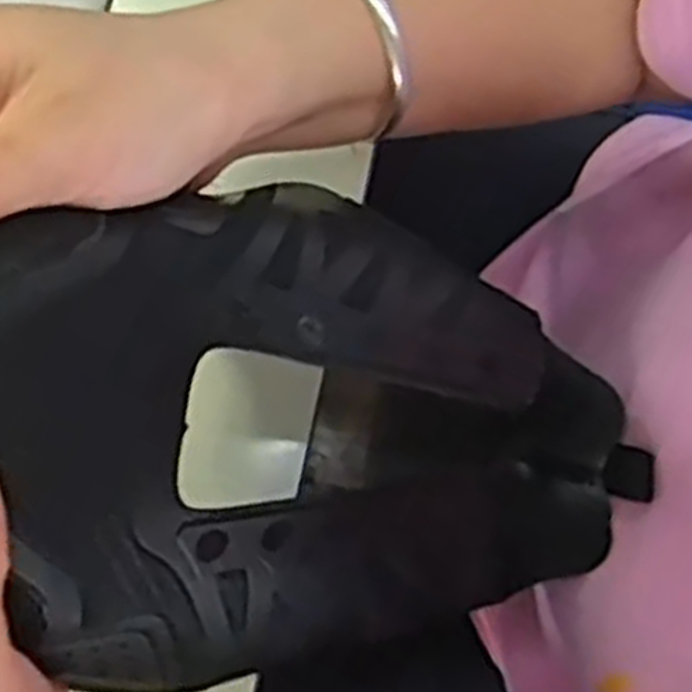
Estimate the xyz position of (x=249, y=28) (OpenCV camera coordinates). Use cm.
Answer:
(-2.4, -8.1, 27.5)

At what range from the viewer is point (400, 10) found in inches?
12.22

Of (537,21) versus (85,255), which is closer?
(85,255)

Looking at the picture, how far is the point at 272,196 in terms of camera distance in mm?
322

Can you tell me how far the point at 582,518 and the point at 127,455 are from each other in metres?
0.17

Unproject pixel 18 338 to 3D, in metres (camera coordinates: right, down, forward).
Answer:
(-0.070, -0.002, 0.237)

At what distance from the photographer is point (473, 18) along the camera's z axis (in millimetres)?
319

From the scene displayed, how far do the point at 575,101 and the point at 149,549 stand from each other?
0.21 metres

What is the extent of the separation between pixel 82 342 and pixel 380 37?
124 millimetres

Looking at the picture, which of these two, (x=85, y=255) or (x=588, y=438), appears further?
(x=588, y=438)

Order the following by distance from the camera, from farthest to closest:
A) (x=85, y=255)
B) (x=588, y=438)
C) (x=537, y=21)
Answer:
(x=588, y=438)
(x=537, y=21)
(x=85, y=255)

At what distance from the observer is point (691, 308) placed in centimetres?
34.5

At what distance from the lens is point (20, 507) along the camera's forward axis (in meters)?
0.24

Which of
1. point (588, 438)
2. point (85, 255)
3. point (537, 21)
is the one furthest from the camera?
point (588, 438)

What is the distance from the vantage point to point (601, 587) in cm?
36.0

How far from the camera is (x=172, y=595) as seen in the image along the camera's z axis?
0.27 metres

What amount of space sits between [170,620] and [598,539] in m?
0.15

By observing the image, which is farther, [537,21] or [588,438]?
[588,438]

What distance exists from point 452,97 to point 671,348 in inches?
4.01

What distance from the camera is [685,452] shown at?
0.34 metres

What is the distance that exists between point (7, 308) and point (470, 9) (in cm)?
16.4

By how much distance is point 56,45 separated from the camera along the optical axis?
0.24m

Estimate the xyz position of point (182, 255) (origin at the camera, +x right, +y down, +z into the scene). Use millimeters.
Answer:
(-39, -22, 263)
